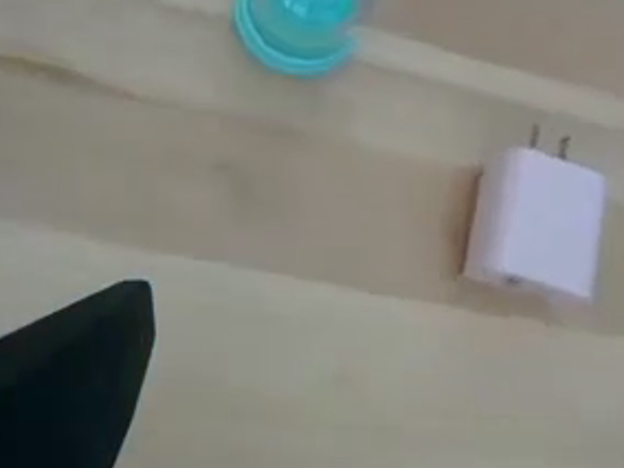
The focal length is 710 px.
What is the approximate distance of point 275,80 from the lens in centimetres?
24.6

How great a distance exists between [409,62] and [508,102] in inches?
1.65

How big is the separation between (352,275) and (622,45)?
153 millimetres

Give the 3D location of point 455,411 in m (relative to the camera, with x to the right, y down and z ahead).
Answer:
(0.049, 0.061, 0.245)

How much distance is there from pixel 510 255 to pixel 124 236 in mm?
124

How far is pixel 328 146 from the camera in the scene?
0.248 m

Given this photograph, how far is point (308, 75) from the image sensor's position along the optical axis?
24.8 cm

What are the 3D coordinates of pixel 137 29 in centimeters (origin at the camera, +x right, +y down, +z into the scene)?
(-5.9, -6.9, 23.8)

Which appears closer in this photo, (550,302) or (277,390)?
(277,390)

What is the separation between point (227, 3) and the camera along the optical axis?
0.246m

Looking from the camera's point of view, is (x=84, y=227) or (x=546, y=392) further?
(x=546, y=392)

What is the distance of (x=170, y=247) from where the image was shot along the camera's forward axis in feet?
0.756

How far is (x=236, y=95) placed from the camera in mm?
242

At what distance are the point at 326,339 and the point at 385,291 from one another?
2.7 centimetres

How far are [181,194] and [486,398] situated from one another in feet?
0.413

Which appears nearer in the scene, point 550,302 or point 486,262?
point 486,262

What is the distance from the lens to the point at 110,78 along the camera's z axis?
0.765 feet

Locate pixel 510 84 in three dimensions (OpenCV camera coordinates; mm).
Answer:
(77, -58, 269)

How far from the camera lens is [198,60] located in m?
0.241

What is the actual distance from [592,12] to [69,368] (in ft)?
0.879

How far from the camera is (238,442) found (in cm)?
22.7
